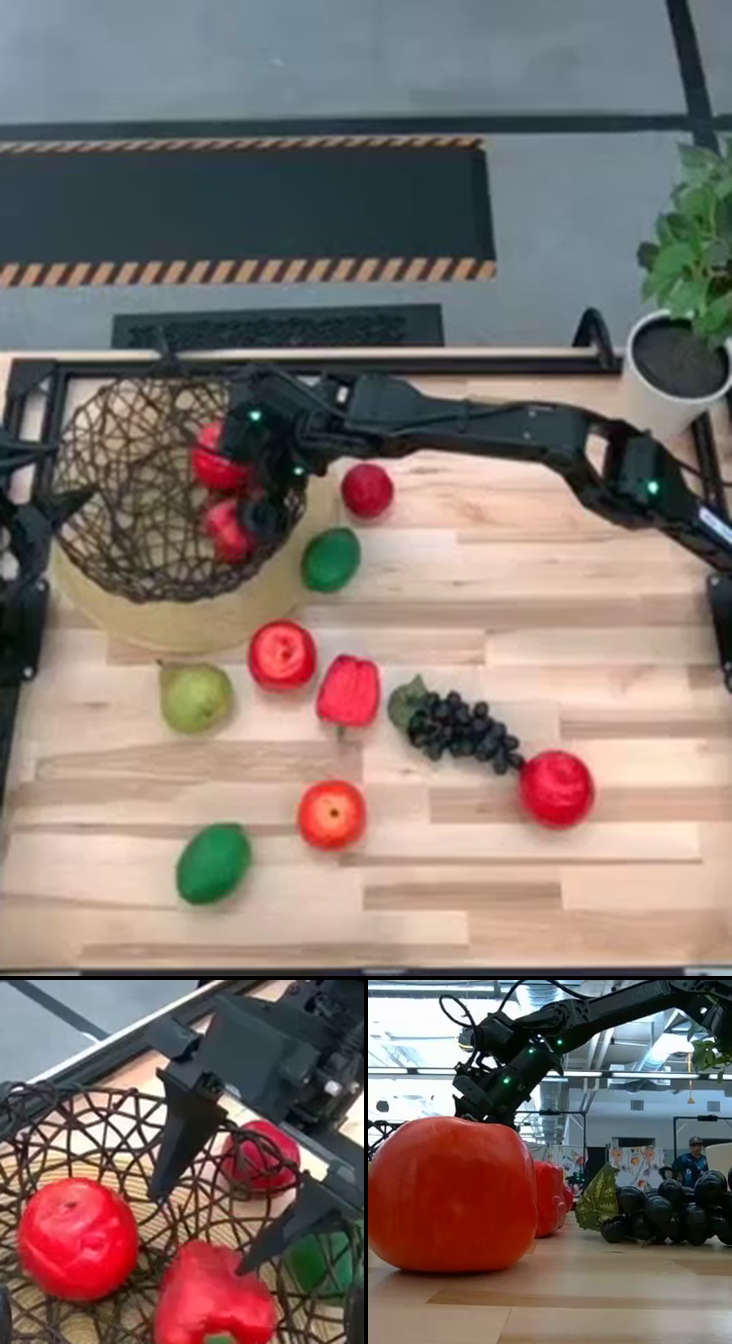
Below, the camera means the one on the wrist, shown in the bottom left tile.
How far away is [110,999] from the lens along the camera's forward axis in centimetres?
218.4

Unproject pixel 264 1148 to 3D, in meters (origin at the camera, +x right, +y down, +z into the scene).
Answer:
(0.053, -0.008, 0.364)

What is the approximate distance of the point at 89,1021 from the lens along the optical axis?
206.1 centimetres

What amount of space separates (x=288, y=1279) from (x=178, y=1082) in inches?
6.08

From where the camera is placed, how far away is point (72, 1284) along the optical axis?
1.090 feet

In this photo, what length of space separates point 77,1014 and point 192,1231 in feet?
5.97

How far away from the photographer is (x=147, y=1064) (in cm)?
57.9

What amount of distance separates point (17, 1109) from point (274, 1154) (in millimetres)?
173

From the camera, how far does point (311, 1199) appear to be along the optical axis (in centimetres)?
27.3

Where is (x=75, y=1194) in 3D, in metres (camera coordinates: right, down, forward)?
(-0.068, 0.021, 0.340)

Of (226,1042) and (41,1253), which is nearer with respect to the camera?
(226,1042)

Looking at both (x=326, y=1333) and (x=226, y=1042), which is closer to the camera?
(x=226, y=1042)

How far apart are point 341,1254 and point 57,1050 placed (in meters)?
1.72

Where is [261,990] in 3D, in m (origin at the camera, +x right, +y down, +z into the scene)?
(0.098, -0.215, 0.723)

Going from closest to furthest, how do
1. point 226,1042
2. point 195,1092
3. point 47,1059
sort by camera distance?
1. point 226,1042
2. point 195,1092
3. point 47,1059

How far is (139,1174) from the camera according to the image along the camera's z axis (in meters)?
0.42

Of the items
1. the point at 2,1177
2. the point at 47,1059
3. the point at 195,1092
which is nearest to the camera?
the point at 195,1092

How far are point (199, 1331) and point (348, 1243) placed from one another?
10.2cm

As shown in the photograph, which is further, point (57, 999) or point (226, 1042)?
point (57, 999)

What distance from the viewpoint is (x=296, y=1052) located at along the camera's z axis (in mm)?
234

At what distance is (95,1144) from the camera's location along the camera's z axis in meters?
0.40

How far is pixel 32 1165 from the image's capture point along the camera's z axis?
407 mm

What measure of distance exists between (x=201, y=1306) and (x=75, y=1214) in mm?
95
